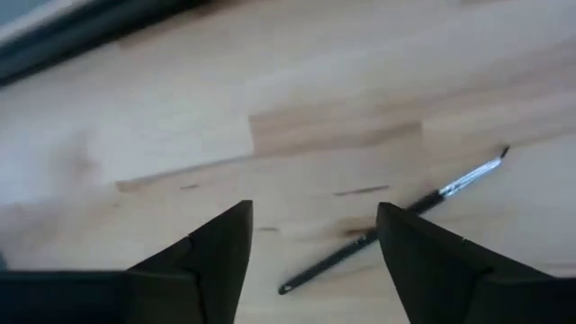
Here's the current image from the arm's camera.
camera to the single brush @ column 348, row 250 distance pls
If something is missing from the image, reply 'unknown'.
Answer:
0.162 m.
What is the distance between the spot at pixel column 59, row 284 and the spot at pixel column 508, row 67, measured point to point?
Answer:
0.171 m.
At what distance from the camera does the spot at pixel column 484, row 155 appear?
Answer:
0.138 m.
